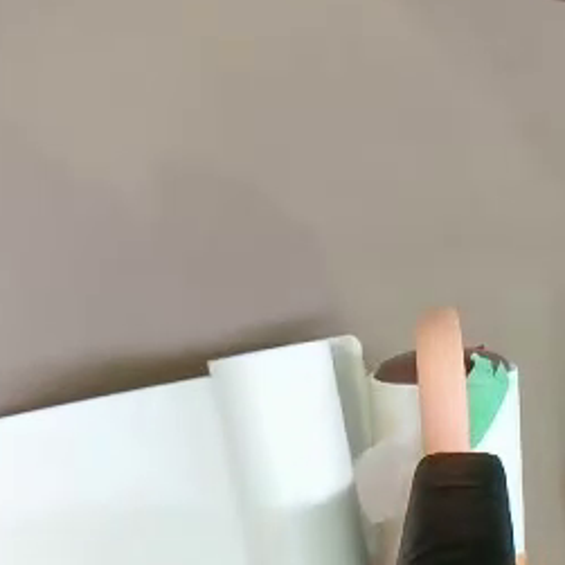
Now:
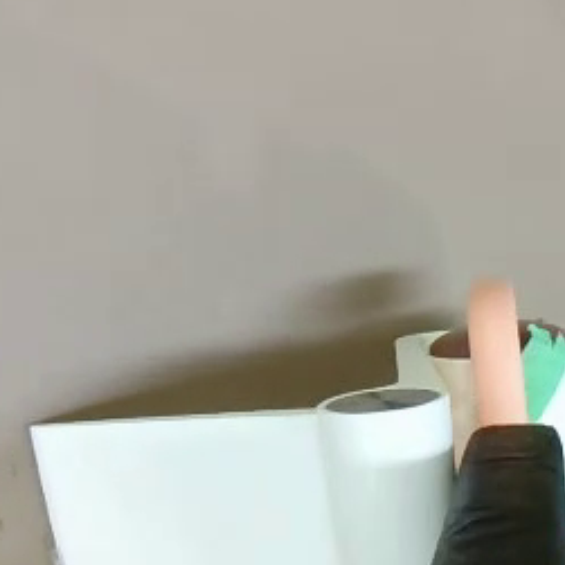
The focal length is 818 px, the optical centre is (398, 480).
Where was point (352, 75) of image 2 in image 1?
[234, 109]
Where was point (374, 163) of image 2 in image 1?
[259, 187]
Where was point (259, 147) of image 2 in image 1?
[153, 174]
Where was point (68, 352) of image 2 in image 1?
out of view
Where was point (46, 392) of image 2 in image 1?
out of view
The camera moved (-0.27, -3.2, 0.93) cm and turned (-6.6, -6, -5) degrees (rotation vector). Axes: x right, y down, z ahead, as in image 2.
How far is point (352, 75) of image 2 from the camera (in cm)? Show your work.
Same point in image 1: (234, 109)
Lens distortion: too large to triangulate
Estimated depth ~ 23.2 cm
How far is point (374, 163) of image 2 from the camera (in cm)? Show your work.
Same point in image 1: (259, 187)
Lens distortion: too large to triangulate
Estimated depth ~ 24.1 cm
